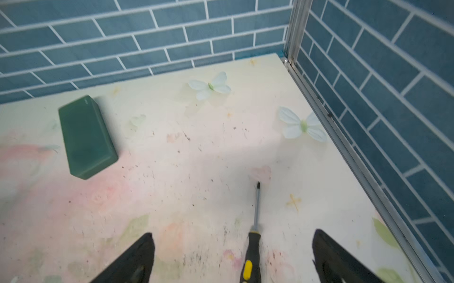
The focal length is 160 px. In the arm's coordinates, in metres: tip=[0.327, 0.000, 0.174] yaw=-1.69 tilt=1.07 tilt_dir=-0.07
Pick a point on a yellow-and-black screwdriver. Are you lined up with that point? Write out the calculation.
Yellow-and-black screwdriver: at (253, 247)
Where the gripper would land if lowered straight down: (240, 252)
Gap right in the image: about 0.019 m
Gap up in the image: about 0.004 m
Image right, in the arm's axes = (cos(yaw), sin(yaw)) = (cos(-1.69), sin(-1.69)) = (-0.119, -0.993)
Image up, in the arm's axes = (-sin(yaw), cos(yaw)) = (0.993, -0.119)
Move = gap right * image right + gap up * image up = 0.019 * (-0.119, -0.993) + 0.004 * (0.993, -0.119) = (0.002, -0.019) m
Target = tip + move = (0.327, 0.000) + (0.002, -0.019) = (0.329, -0.019) m
Distance to move = sqrt(0.002^2 + (-0.019)^2) = 0.019 m
Lined up (within 0.02 m)? 0.019 < 0.02, so yes
